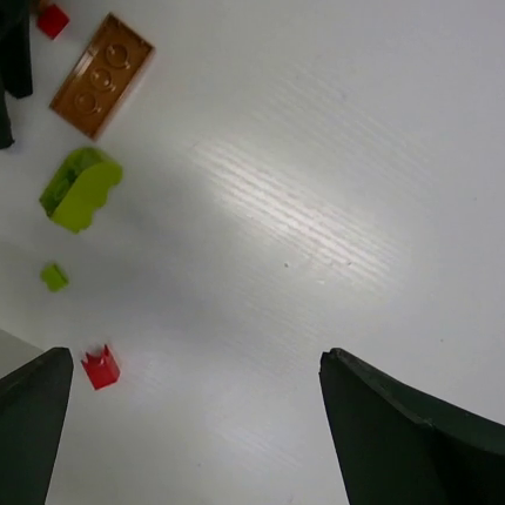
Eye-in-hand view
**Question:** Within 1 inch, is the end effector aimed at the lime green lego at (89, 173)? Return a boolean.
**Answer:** False

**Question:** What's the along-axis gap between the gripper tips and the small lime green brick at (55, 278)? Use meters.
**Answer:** About 0.116 meters.

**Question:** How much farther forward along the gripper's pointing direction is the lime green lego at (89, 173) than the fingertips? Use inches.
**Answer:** About 5.3 inches.

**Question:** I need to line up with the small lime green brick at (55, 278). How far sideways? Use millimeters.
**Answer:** Left by 90 millimeters.

